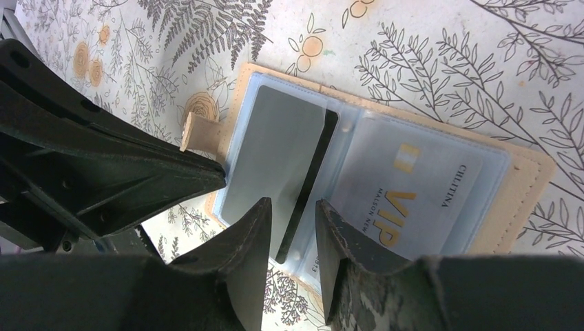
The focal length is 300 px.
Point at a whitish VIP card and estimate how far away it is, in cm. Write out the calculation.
Pixel: (410, 170)
Edge pixels: (343, 164), (461, 210)
Size in the image = √((461 − 343)² + (210 − 164)²) = 127 px
True size ≈ 5.2 cm
Distance from the camera = focal length × true size / size in the image = 300 × 5.2 / 127 = 12.3 cm
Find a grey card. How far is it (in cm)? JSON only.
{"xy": [286, 120], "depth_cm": 16.0}
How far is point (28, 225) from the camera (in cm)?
15.3
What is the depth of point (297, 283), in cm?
16.7
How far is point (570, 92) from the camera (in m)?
0.104
